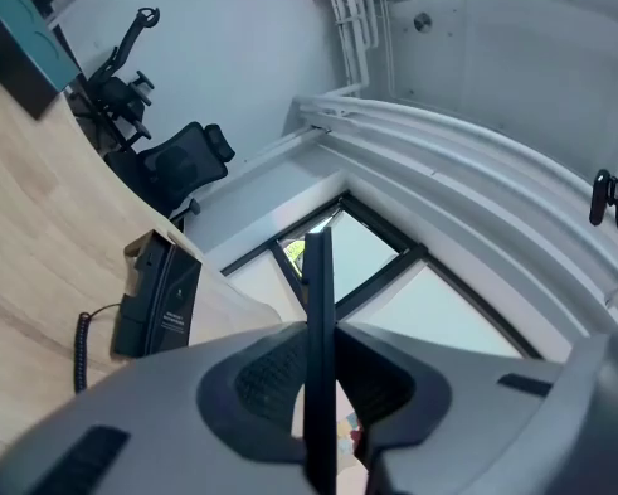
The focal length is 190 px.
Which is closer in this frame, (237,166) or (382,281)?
(382,281)

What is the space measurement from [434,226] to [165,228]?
1254 mm

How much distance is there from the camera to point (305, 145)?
6.438ft

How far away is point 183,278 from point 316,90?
250.4cm

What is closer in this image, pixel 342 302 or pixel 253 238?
pixel 342 302

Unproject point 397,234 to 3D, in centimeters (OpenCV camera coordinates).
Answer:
(65.4, -8.8, 132.6)

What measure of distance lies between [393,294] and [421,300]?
0.599ft

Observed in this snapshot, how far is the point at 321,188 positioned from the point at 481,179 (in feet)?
3.82

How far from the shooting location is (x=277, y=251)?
5.239 feet

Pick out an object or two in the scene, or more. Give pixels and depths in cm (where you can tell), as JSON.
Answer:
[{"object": "handset", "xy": [156, 299], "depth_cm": 22.7}, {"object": "coiled cord", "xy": [79, 348]}]

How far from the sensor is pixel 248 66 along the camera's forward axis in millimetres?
1380

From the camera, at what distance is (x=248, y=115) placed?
1731 millimetres

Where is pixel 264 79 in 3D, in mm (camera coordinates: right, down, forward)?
(-485, -1741, 1547)

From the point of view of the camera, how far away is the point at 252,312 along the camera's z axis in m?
0.69

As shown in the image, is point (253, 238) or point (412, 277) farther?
point (253, 238)

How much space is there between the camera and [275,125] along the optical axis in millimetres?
1936

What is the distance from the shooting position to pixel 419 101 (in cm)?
166.9

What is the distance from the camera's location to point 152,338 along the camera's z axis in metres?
0.20
